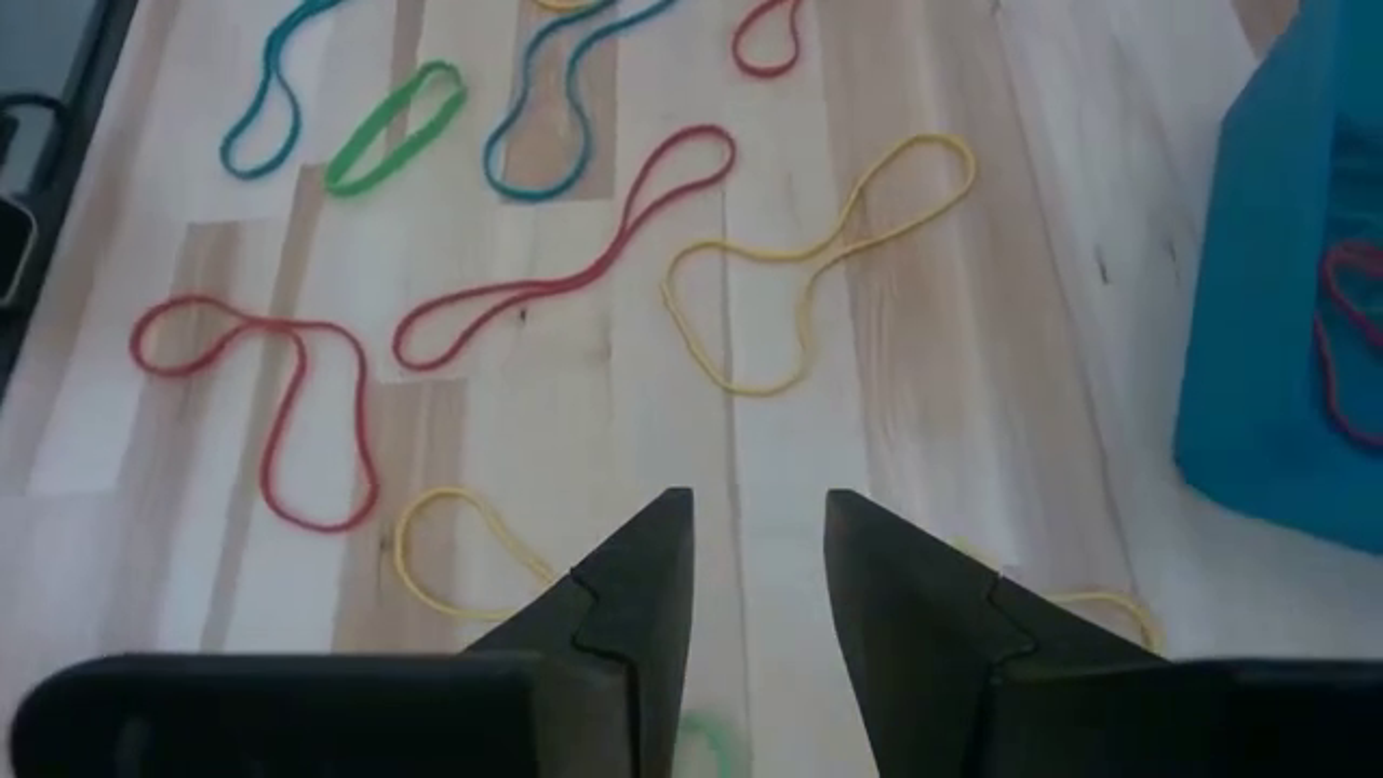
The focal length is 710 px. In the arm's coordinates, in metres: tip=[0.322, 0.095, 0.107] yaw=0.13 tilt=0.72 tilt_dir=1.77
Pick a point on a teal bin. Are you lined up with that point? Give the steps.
Teal bin: at (1269, 457)
Spot straight below the gripper: (746, 590)
Gap right in the image ~ 0.140 m
Gap up in the image ~ 0.030 m
Image right, in the arm's axes = (cos(yaw), sin(yaw)) = (cos(0.13), sin(0.13)) = (0.992, 0.130)
Image up, in the arm's axes = (-sin(yaw), cos(yaw)) = (-0.130, 0.992)
Move = gap right * image right + gap up * image up = 0.140 * (0.992, 0.130) + 0.030 * (-0.130, 0.992) = (0.135, 0.048) m
Target = tip + move = (0.322, 0.095) + (0.135, 0.048) = (0.457, 0.143) m
Length of the move = sqrt(0.135**2 + 0.048**2) = 0.143 m
Lined up (within 0.02 m)? 0.143 >= 0.02, so no
